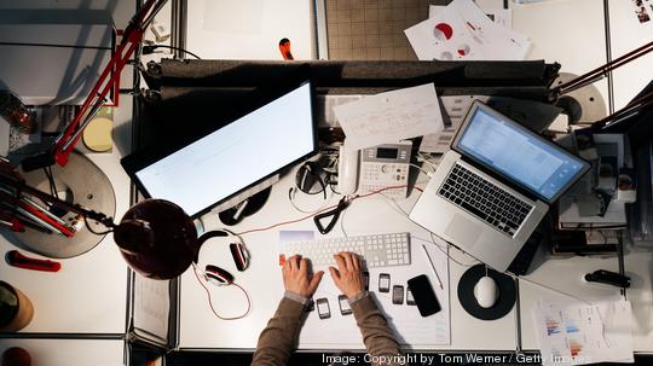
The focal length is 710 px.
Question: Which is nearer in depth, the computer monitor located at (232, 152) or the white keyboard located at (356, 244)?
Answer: The computer monitor

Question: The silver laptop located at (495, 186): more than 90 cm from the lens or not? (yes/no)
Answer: Yes

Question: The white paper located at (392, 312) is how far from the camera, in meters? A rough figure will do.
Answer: 2.26 m

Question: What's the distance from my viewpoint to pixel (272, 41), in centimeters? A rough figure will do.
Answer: 237 cm

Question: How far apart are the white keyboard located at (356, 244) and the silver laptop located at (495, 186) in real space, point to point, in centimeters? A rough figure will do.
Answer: 48 cm

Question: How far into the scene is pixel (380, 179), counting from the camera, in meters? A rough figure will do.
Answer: 2.28 m

